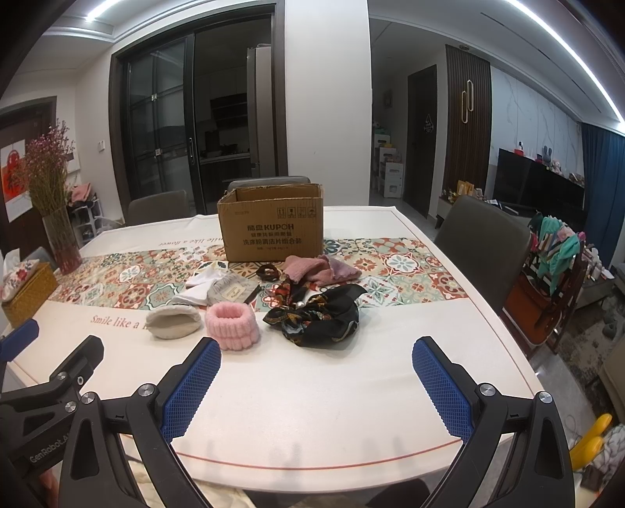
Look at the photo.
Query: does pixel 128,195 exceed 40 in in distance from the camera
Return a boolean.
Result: True
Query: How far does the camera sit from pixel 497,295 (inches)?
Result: 19.2 in
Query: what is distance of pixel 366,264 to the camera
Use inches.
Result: 21.7 in
